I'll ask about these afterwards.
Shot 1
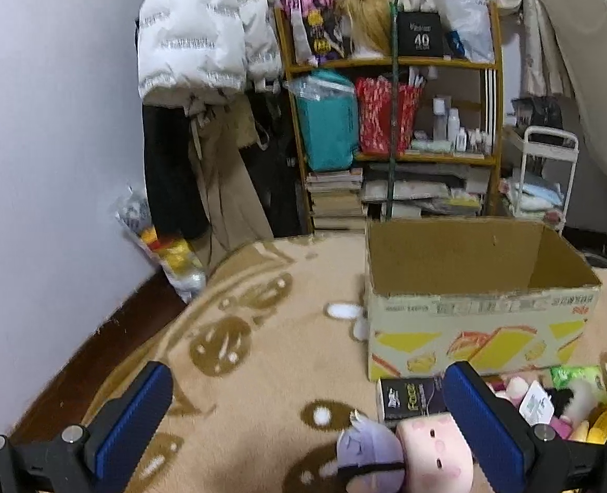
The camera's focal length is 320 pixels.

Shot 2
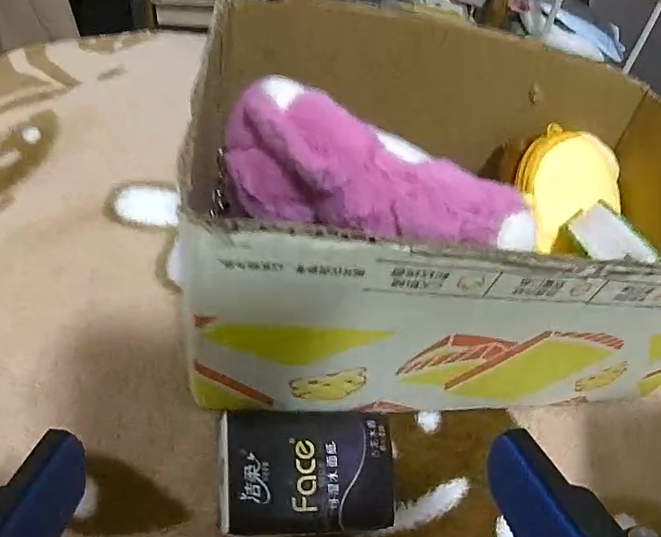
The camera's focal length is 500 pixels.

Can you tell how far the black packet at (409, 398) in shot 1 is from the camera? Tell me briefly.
The black packet at (409, 398) in shot 1 sits about 25.4 centimeters away.

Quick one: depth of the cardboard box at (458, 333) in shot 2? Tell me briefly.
15.4 centimeters, roughly.

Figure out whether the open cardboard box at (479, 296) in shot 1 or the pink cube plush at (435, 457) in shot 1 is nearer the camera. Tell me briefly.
Closer: the pink cube plush

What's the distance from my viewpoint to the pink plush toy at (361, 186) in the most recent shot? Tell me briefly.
14.7 centimeters or so.

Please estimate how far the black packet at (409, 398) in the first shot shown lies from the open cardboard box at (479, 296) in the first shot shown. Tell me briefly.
Approximately 11.0 centimeters.

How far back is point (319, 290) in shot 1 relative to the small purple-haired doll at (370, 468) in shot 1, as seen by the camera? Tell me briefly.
It's 27.8 centimeters farther away.

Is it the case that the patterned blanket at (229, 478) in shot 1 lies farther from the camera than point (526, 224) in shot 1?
no

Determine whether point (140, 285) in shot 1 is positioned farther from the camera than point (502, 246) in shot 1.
yes

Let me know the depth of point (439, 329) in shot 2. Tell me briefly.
It's 15.1 centimeters away.

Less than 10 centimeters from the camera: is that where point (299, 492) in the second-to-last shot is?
no

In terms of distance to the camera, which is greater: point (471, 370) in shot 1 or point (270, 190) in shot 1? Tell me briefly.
That would be point (270, 190) in shot 1.

